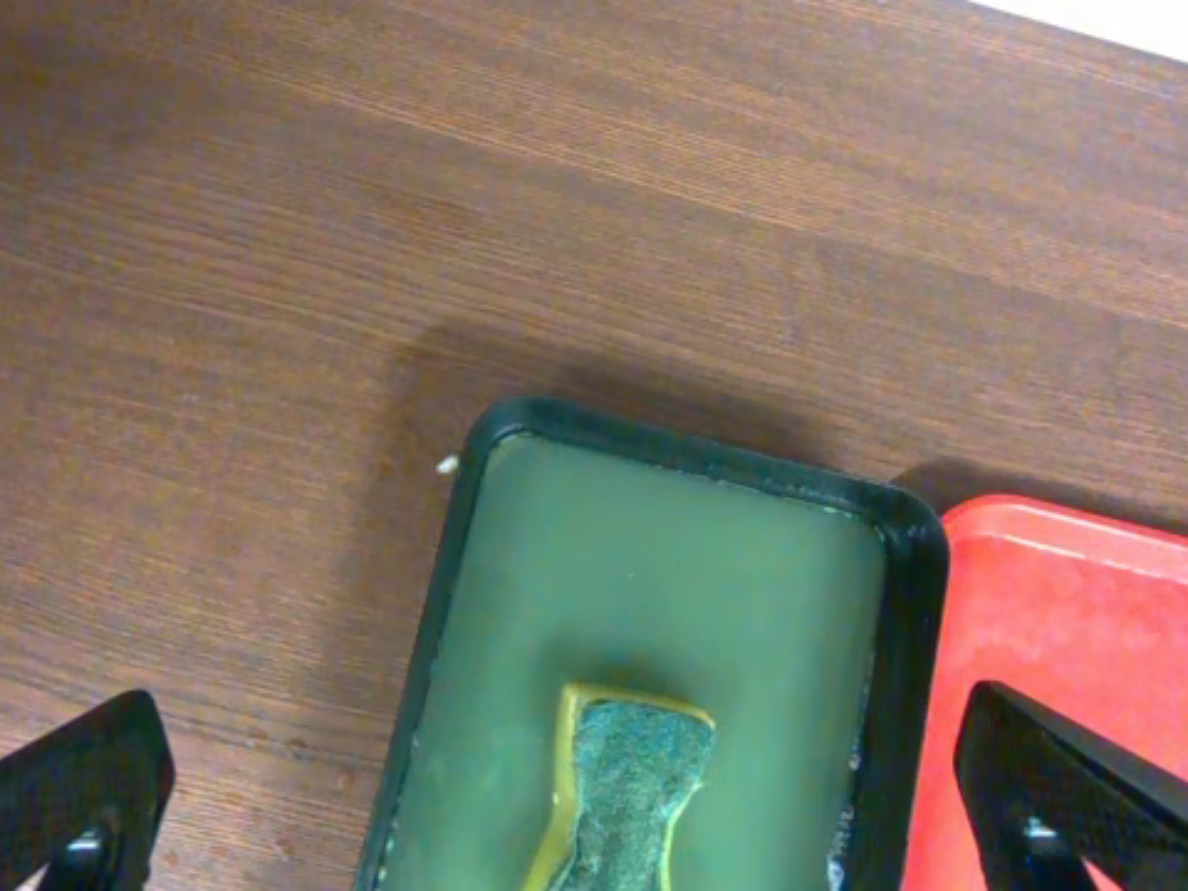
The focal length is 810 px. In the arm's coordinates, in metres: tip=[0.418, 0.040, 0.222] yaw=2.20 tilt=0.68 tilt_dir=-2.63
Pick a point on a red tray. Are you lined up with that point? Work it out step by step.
Red tray: pixel (1174, 639)
Going straight down, the gripper lands at: (511, 654)
Offset right in the image ~ 0.289 m
Offset up in the image ~ 0.006 m
Image right, in the arm's axes = (cos(yaw), sin(yaw)) = (cos(2.20), sin(2.20)) = (-0.589, 0.808)
Image up, in the arm's axes = (-sin(yaw), cos(yaw)) = (-0.808, -0.589)
Move = offset right * image right + offset up * image up = 0.289 * (-0.589, 0.808) + 0.006 * (-0.808, -0.589) = (-0.175, 0.230) m
New position = tip + move = (0.418, 0.040) + (-0.175, 0.230) = (0.243, 0.270) m
Distance to move = sqrt((-0.175)**2 + 0.230**2) = 0.289 m
Lined up (within 0.02 m)? 0.289 >= 0.02, so no
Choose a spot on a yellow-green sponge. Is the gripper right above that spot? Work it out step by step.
Yellow-green sponge: pixel (634, 741)
Going straight down, the gripper lands at: (511, 654)
Offset right in the image ~ 0.044 m
Offset up in the image ~ -0.030 m
Image right, in the arm's axes = (cos(yaw), sin(yaw)) = (cos(2.20), sin(2.20)) = (-0.589, 0.808)
Image up, in the arm's axes = (-sin(yaw), cos(yaw)) = (-0.808, -0.589)
Move = offset right * image right + offset up * image up = 0.044 * (-0.589, 0.808) + (-0.030) * (-0.808, -0.589) = (-0.002, 0.053) m
New position = tip + move = (0.418, 0.040) + (-0.002, 0.053) = (0.416, 0.093) m
Distance to move = sqrt((-0.002)**2 + 0.053**2) = 0.053 m
Lined up (within 0.02 m)? 0.053 >= 0.02, so no
